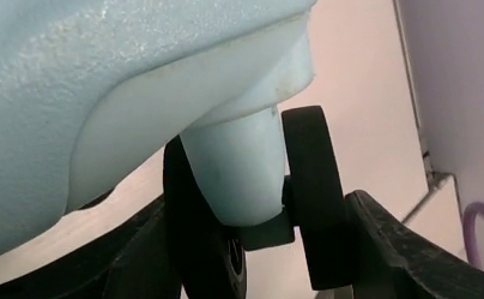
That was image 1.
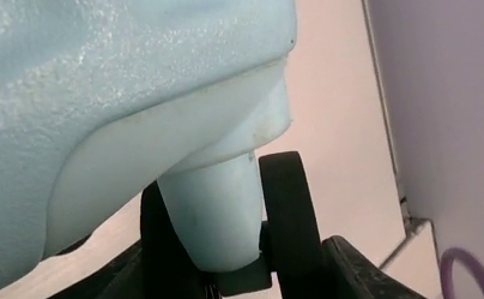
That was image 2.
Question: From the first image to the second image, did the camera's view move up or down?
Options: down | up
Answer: up

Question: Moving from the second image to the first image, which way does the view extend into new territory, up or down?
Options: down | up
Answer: down

